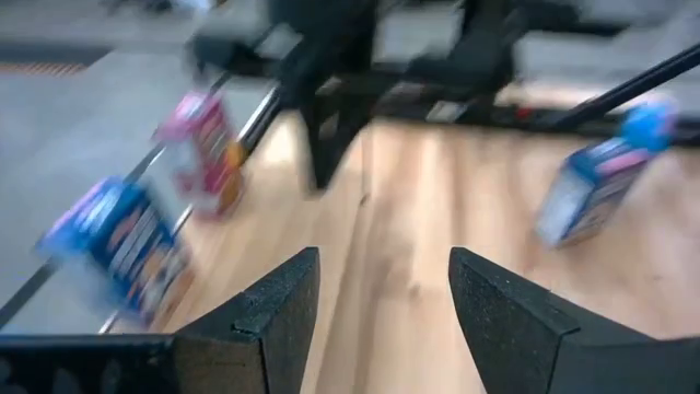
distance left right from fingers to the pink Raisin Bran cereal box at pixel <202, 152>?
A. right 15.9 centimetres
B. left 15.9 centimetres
B. left 15.9 centimetres
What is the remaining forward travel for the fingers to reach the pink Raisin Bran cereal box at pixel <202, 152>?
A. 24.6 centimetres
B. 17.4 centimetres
A. 24.6 centimetres
